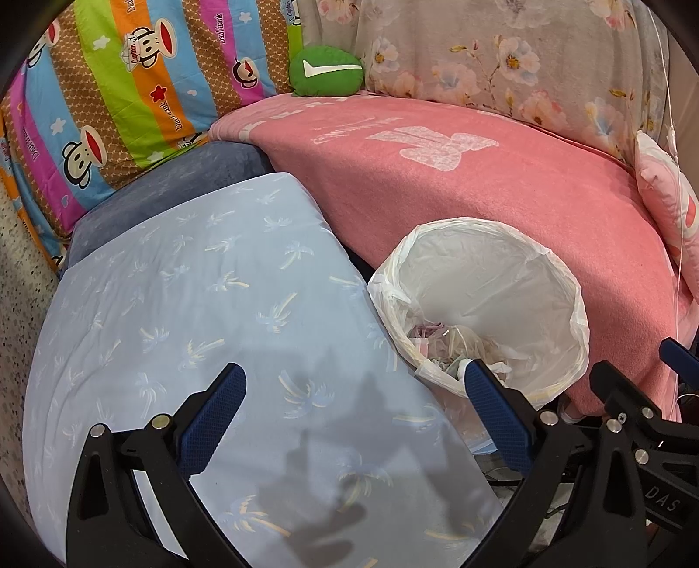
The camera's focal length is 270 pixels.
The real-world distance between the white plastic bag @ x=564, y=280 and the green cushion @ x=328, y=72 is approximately 1217 mm.
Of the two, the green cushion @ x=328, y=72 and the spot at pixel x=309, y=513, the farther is the green cushion @ x=328, y=72.
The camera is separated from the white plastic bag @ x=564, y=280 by 257 mm.
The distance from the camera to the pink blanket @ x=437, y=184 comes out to 368 mm.
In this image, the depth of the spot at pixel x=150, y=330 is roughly 251 mm.
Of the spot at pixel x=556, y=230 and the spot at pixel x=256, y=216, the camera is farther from the spot at pixel x=256, y=216.
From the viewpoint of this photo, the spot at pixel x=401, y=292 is 258 mm away.
